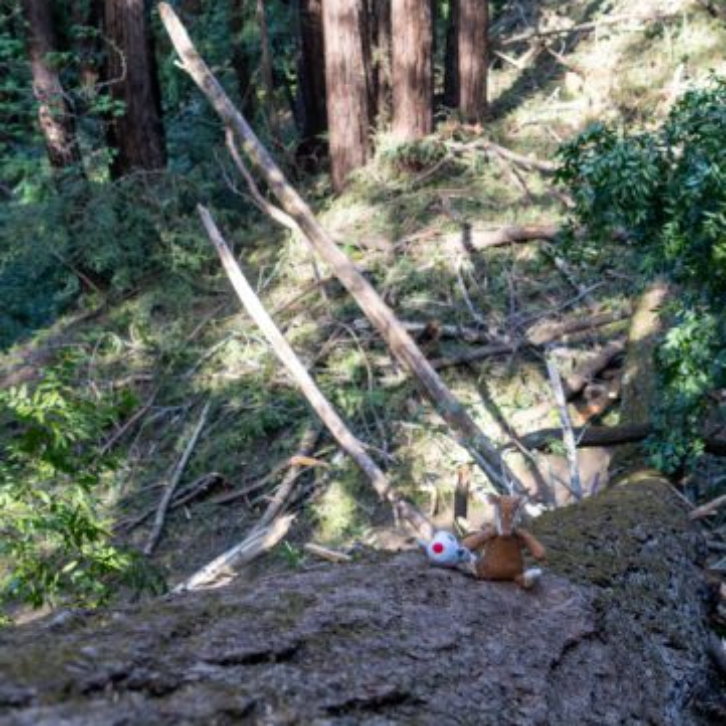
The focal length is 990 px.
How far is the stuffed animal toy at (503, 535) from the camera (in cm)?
323.8
